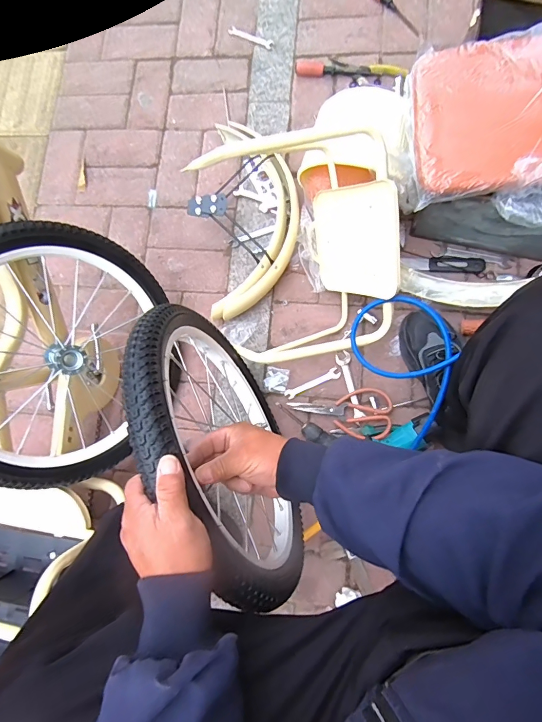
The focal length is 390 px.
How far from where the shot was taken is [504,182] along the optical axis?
614 millimetres

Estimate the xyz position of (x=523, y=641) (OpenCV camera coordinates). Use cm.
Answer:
(13.4, 14.9, 20.7)

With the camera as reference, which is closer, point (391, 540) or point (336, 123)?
point (391, 540)

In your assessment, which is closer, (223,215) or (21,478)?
(21,478)

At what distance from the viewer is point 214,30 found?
35.89 inches

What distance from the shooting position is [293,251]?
81.4 centimetres

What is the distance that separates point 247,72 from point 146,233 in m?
0.439

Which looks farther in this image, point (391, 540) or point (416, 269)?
point (416, 269)

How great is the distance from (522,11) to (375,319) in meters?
0.582

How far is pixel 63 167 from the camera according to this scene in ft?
2.967

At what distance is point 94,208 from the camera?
886 millimetres

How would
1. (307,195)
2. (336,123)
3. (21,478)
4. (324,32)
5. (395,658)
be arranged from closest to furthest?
(395,658) → (21,478) → (336,123) → (307,195) → (324,32)

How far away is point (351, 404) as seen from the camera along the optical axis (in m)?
0.781

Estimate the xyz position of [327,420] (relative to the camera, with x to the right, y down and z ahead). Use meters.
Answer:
(0.114, 0.120, 0.780)

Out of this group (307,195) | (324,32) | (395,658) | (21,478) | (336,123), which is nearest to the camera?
(395,658)

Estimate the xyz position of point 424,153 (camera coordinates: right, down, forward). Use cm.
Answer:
(24.8, -33.7, 63.1)

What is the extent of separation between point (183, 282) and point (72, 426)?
36.6 centimetres

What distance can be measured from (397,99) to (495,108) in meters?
0.155

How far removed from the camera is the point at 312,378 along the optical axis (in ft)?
2.617

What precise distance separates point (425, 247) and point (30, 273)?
74.9cm

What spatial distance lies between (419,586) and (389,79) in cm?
96.5

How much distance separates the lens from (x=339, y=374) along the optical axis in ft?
2.613

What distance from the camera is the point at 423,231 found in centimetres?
79.7
